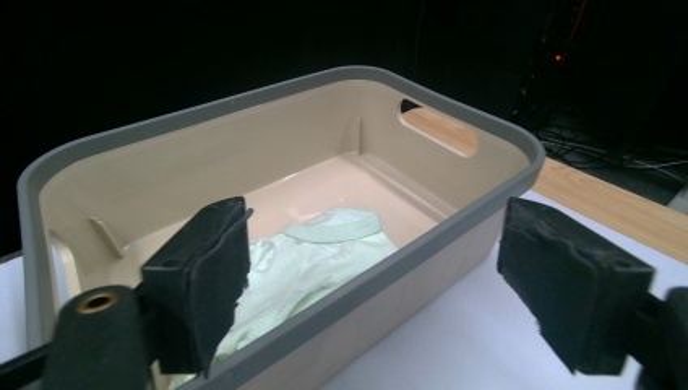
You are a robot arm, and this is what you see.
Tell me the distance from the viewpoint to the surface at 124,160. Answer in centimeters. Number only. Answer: 24
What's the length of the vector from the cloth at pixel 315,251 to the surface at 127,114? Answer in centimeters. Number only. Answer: 64
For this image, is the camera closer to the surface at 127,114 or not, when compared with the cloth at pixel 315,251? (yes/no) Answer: No
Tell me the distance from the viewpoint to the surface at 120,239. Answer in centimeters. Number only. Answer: 26
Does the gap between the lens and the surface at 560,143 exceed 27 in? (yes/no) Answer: Yes
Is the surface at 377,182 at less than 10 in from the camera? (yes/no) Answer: No
